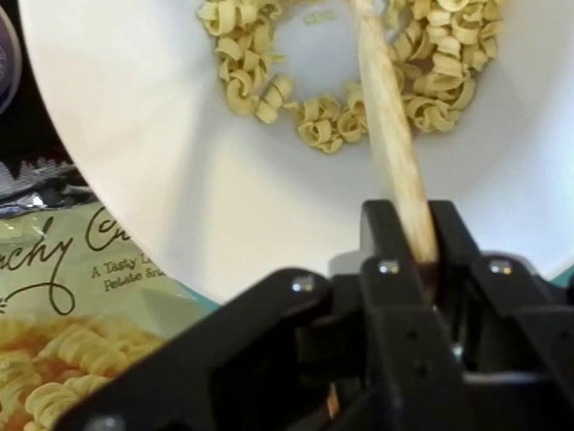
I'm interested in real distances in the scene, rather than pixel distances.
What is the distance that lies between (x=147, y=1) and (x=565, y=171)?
221 mm

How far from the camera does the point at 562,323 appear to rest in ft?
0.332

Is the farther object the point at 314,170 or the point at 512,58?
the point at 314,170

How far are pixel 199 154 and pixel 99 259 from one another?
0.390 ft

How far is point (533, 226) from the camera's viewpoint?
290 millimetres

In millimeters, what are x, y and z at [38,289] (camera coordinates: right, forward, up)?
(-153, 385, -45)

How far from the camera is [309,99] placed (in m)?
0.373

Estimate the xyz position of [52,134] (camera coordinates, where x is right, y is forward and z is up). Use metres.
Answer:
(-0.166, 0.435, 0.058)

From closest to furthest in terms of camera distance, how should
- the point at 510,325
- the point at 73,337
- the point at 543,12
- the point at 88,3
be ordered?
the point at 510,325
the point at 88,3
the point at 543,12
the point at 73,337

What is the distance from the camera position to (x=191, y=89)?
0.332m

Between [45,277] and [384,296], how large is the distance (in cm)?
31.8

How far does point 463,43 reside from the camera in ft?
1.081

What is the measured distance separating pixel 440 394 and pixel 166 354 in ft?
0.144

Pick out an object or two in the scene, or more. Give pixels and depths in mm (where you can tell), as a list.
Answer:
- yellow curls (444, 42): 325 mm
- white bowl (116, 54): 294 mm
- wooden spoon (382, 83)
- bag (50, 305): 391 mm

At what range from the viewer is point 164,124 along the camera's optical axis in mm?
314

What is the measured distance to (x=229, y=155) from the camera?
341mm

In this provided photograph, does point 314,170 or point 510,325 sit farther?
point 314,170

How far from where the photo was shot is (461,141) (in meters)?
0.340
